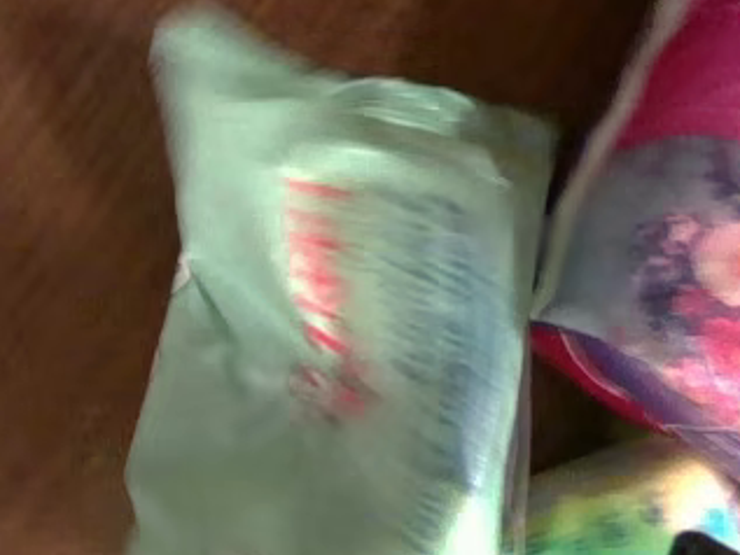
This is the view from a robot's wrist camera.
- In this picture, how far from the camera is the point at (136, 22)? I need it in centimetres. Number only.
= 15.9
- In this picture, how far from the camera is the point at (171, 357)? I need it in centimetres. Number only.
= 15.6
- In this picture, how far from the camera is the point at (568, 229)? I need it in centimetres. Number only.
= 13.4
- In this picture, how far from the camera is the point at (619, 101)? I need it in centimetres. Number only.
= 13.7
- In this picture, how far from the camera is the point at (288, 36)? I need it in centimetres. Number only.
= 16.3
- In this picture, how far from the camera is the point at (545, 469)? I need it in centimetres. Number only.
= 17.1
